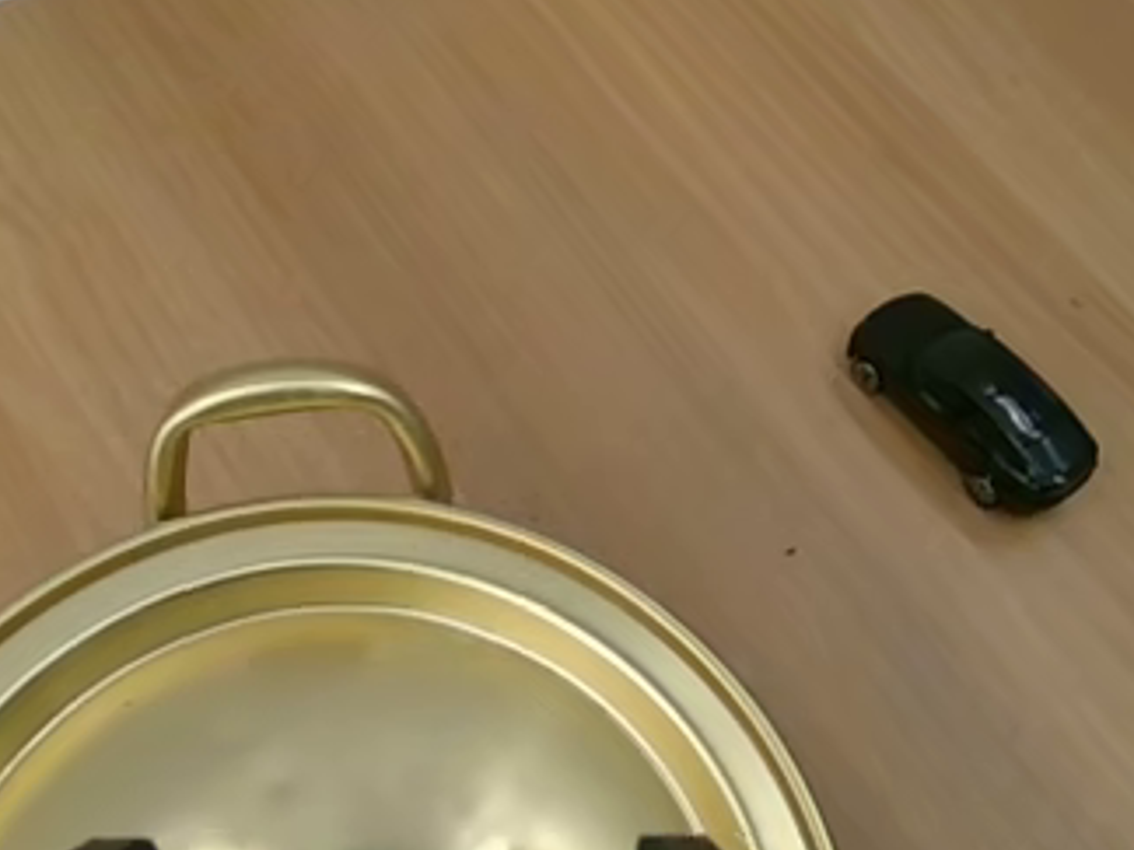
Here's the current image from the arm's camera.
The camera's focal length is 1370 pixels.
From this photo, how wide is the small black car? Use m. Just the number. 0.029
Let me know the depth of the small black car. Use m. Just the number. 0.325
The small black car — real length? Use m. Just the number. 0.066
